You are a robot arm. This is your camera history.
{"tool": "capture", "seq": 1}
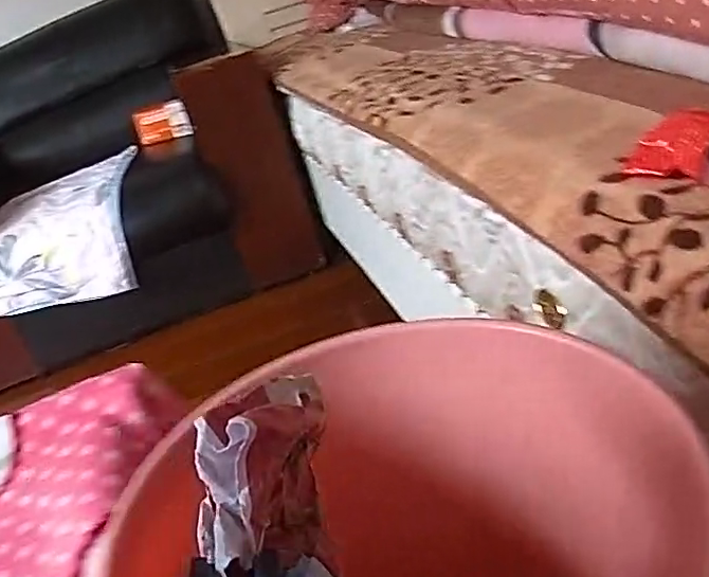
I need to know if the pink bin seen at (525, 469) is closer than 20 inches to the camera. Yes
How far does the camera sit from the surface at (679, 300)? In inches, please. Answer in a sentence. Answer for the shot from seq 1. Seen from the camera, the surface at (679, 300) lies at a depth of 13.6 inches.
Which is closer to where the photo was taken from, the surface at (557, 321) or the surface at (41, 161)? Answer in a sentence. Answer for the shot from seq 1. Depth-wise, of the surface at (557, 321) and the surface at (41, 161), the nearer is the surface at (557, 321).
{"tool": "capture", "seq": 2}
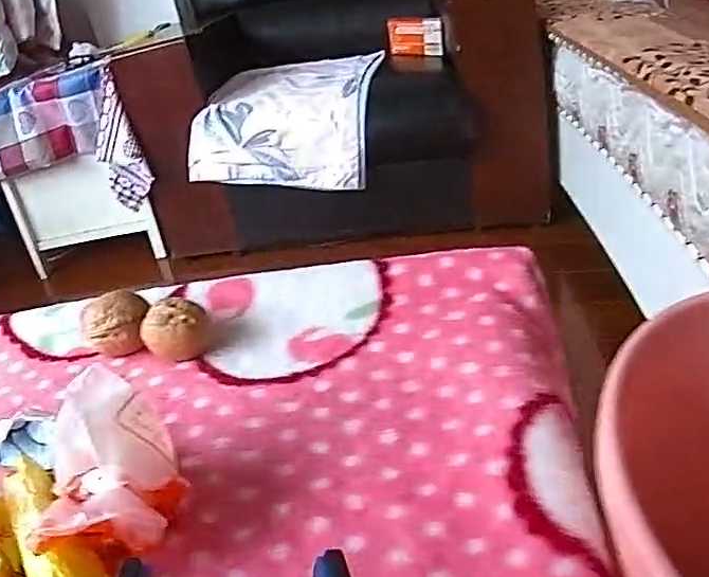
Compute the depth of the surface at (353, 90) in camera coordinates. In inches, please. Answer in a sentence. The distance from the camera to the surface at (353, 90) is 52.7 inches.
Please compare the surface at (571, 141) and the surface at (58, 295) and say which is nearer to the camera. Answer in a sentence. Of the surface at (571, 141) and the surface at (58, 295), the lower depth value goes to the surface at (571, 141).
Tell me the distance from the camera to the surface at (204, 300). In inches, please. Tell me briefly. The depth at the surface at (204, 300) is 14.3 inches.
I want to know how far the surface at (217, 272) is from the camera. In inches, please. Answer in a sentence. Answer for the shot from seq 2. The camera sees the surface at (217, 272) at a depth of 59.5 inches.
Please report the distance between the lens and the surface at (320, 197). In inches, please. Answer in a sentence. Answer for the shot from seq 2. The camera sees the surface at (320, 197) at a depth of 56.3 inches.
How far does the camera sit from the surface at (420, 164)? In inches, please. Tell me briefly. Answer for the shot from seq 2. The surface at (420, 164) is at a depth of 54.6 inches.
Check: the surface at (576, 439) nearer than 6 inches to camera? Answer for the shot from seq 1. No
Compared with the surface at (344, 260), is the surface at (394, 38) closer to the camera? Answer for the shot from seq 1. Yes
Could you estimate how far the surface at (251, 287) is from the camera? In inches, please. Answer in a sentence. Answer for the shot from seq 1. The surface at (251, 287) has a depth from the camera of 58.5 inches.
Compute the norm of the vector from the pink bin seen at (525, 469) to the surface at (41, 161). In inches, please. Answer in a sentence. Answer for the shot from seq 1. From the pink bin seen at (525, 469) to the surface at (41, 161) it is 64.8 inches.
